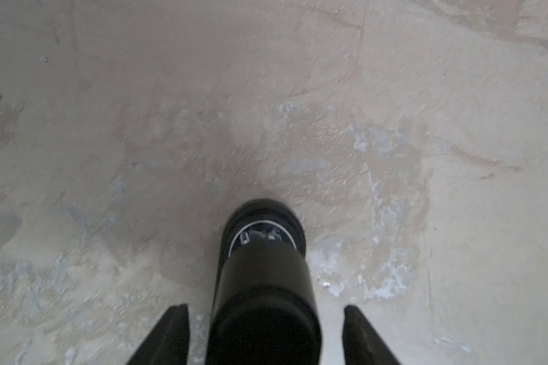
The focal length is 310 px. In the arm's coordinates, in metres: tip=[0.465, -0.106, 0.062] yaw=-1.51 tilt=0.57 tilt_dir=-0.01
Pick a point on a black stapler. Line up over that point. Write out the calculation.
Black stapler: pixel (264, 311)
Going straight down, the gripper lands at: (259, 326)
Error right in the picture: about 0.000 m
Error up in the picture: about 0.014 m
Picture right, in the arm's axes = (cos(yaw), sin(yaw)) = (cos(-1.51), sin(-1.51)) = (0.061, -0.998)
Picture up, in the arm's axes = (-sin(yaw), cos(yaw)) = (0.998, 0.061)
Move = error right * picture right + error up * picture up = 0.000 * (0.061, -0.998) + 0.014 * (0.998, 0.061) = (0.014, 0.001) m
New position = tip + move = (0.465, -0.106) + (0.014, 0.001) = (0.479, -0.105) m
Distance to move = sqrt(0.014^2 + 0.001^2) = 0.014 m
Lined up already (within 0.02 m)? 0.014 < 0.02, so yes
